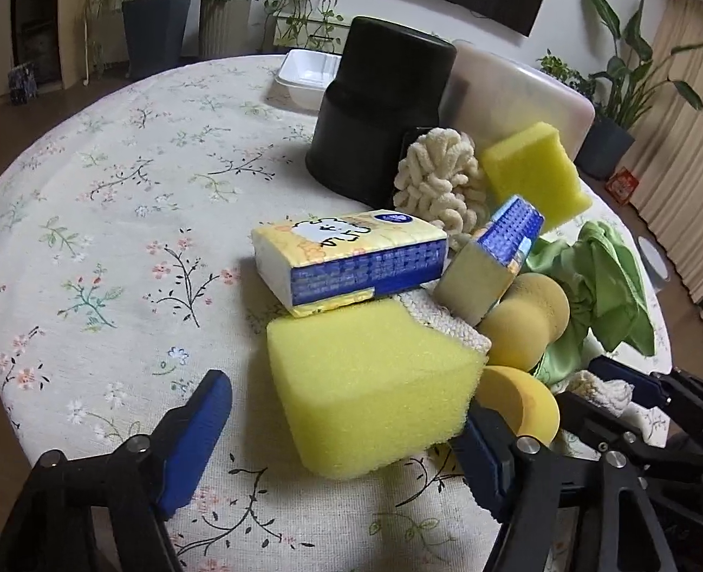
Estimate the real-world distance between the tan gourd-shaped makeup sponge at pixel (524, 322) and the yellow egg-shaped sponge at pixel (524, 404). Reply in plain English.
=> The actual distance between the tan gourd-shaped makeup sponge at pixel (524, 322) and the yellow egg-shaped sponge at pixel (524, 404) is close to 45 mm.
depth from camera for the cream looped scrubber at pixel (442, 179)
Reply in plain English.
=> In this image, the depth of the cream looped scrubber at pixel (442, 179) is roughly 178 mm.
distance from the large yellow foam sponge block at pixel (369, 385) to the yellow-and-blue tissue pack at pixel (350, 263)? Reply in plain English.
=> The yellow-and-blue tissue pack at pixel (350, 263) lies at a distance from the large yellow foam sponge block at pixel (369, 385) of about 54 mm.
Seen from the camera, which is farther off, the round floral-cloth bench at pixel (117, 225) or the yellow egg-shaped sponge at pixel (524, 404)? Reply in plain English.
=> Out of the round floral-cloth bench at pixel (117, 225) and the yellow egg-shaped sponge at pixel (524, 404), the one further from the camera is the round floral-cloth bench.
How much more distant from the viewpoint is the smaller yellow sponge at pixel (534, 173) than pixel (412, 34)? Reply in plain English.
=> From the camera, the smaller yellow sponge at pixel (534, 173) is more distant than pixel (412, 34) by 23 mm.
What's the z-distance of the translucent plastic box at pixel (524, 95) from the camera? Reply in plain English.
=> From the lens, the translucent plastic box at pixel (524, 95) is about 161 mm away.
